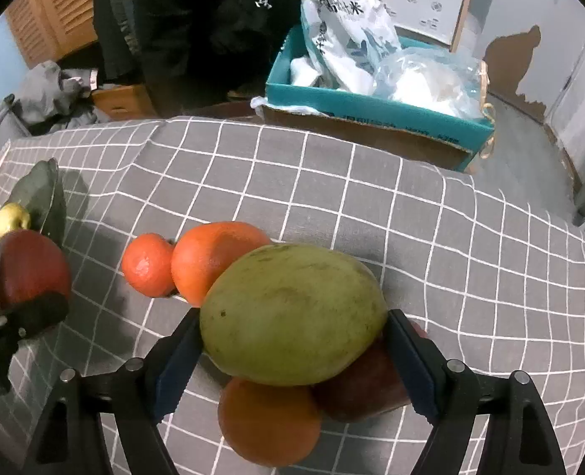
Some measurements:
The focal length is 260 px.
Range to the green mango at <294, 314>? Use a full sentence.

Seen from the camera, the green mango at <294, 314> lies at a depth of 8.3 centimetres.

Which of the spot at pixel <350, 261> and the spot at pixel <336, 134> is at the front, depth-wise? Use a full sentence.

Measured from the camera, the closer of the spot at pixel <350, 261> and the spot at pixel <336, 134> is the spot at pixel <350, 261>.

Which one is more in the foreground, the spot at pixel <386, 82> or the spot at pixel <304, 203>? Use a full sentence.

The nearer to the camera, of the spot at pixel <386, 82> and the spot at pixel <304, 203>, is the spot at pixel <304, 203>.

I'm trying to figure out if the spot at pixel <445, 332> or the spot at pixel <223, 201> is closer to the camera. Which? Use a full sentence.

Of the spot at pixel <445, 332> and the spot at pixel <223, 201>, the camera is closer to the spot at pixel <445, 332>.

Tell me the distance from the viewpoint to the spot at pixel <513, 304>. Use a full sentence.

The spot at pixel <513, 304> has a depth from the camera of 16.6 centimetres.

